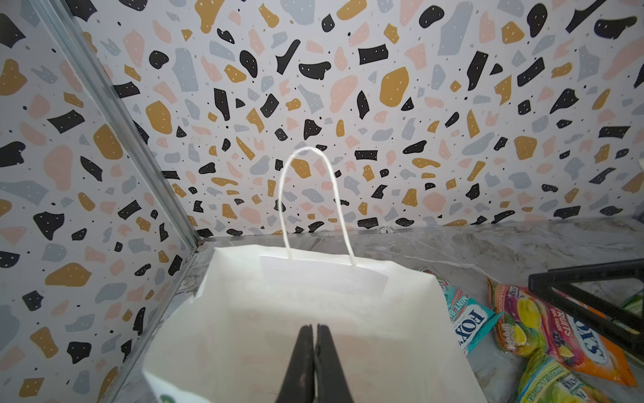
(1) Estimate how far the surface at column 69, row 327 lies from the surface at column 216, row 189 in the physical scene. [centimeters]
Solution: They're about 36.2 cm apart.
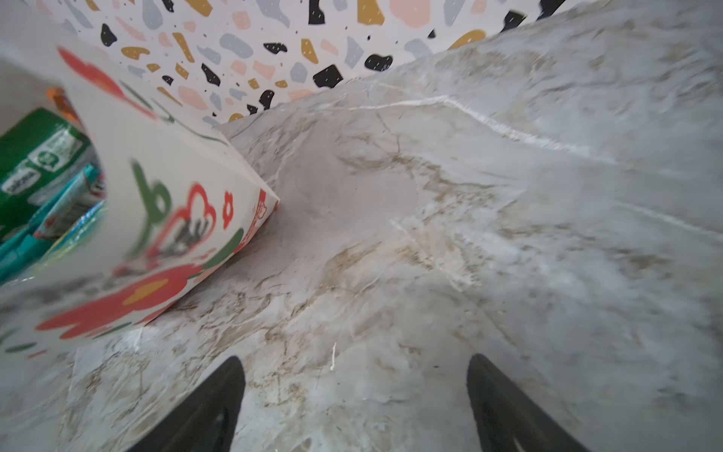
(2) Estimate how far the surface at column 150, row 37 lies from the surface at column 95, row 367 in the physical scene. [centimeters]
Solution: They're about 53.4 cm apart.
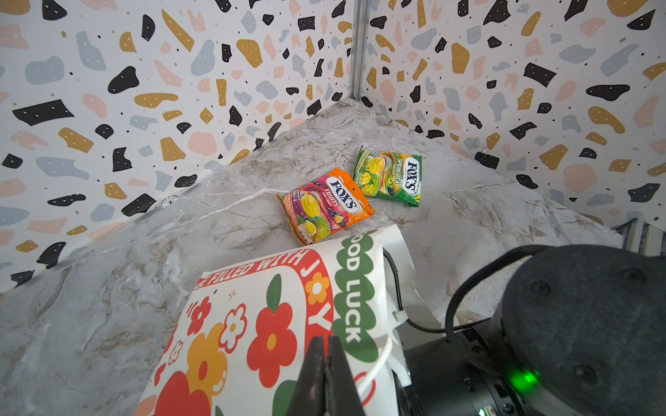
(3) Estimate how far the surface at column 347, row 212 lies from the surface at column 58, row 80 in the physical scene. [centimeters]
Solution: They're about 46.2 cm apart.
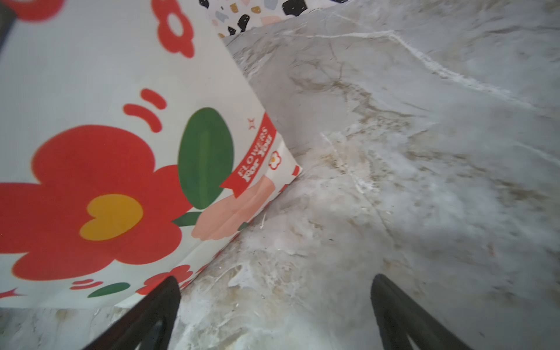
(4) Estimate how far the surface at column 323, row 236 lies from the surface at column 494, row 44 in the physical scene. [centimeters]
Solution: They're about 25.1 cm apart.
